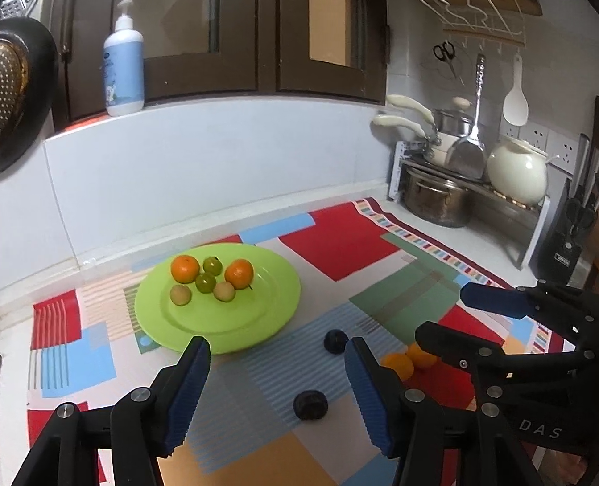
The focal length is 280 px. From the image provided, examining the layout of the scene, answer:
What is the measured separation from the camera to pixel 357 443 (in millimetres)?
187

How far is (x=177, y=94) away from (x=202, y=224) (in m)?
0.23

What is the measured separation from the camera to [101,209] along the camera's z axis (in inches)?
12.44

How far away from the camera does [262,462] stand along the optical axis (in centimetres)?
16.8

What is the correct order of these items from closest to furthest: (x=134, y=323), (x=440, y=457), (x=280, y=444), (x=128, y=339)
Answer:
(x=440, y=457), (x=280, y=444), (x=128, y=339), (x=134, y=323)

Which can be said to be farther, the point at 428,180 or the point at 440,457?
the point at 428,180

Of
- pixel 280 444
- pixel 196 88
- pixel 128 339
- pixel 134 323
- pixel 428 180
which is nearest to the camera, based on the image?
pixel 280 444

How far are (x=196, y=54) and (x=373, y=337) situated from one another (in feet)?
1.65

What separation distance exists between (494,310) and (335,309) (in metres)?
0.21

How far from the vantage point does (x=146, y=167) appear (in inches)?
13.35

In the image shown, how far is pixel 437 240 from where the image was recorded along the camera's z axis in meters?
0.53

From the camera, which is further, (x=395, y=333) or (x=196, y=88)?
(x=196, y=88)

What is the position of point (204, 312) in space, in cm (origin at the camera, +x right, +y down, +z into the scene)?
(-11.5, 8.4, 31.2)

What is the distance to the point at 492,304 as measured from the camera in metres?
0.15

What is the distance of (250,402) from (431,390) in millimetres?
186

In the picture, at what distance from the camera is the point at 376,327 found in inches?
12.32

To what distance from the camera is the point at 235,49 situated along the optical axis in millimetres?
392

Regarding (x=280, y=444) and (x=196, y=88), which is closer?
(x=280, y=444)

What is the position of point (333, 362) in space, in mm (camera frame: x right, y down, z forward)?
(37, 124, 265)

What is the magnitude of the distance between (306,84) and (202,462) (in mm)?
626

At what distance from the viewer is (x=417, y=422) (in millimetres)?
59

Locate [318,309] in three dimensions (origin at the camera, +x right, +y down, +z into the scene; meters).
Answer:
(0.024, 0.083, 0.337)

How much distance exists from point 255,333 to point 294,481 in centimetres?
15.7
